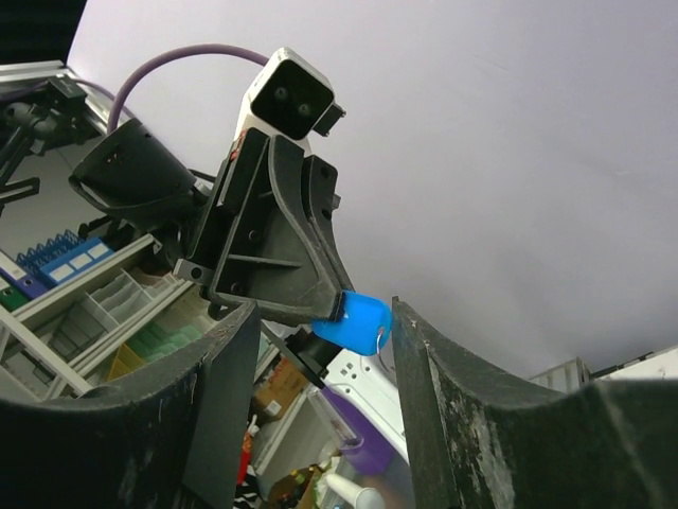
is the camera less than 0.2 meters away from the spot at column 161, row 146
No
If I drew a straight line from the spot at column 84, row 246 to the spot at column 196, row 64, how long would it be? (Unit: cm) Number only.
184.3
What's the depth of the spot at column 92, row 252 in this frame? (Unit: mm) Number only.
2100
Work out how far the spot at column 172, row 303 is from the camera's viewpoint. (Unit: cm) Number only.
239.7
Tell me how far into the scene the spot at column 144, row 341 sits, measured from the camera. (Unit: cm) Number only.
213.5
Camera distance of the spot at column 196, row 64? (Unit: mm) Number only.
621
